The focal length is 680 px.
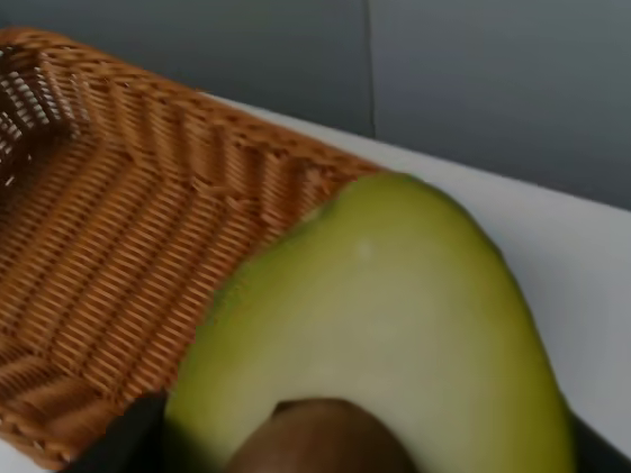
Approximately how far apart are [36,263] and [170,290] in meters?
0.09

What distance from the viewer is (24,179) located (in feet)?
1.43

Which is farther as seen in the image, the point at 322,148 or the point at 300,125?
the point at 300,125

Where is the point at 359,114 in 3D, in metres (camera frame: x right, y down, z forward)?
(0.041, -0.115, 0.635)

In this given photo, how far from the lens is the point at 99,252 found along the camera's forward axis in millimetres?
412

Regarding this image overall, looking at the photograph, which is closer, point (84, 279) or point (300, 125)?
point (84, 279)

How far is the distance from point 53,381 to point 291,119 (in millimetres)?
217

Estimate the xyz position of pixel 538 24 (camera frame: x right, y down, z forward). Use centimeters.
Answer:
(14.5, -13.9, 44.6)

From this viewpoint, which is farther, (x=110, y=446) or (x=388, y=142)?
(x=388, y=142)

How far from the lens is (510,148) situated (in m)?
0.57

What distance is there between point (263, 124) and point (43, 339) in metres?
0.18

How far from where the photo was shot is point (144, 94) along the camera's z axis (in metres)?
0.39

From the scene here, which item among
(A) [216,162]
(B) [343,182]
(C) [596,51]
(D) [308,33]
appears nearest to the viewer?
(B) [343,182]

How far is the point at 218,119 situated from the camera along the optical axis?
374 mm

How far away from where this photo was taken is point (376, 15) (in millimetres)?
509

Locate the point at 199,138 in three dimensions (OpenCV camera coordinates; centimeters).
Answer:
(-6.6, -5.6, 39.0)

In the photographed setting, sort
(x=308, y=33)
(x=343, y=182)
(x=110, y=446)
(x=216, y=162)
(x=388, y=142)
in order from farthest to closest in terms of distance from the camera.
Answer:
(x=388, y=142) > (x=308, y=33) > (x=216, y=162) > (x=343, y=182) > (x=110, y=446)

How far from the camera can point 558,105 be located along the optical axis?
50.1 centimetres

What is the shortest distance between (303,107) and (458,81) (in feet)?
0.61

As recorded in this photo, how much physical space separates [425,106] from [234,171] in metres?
0.24

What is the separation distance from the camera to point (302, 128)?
17.45 inches

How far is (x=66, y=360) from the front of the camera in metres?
0.39

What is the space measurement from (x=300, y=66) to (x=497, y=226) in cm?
28.1
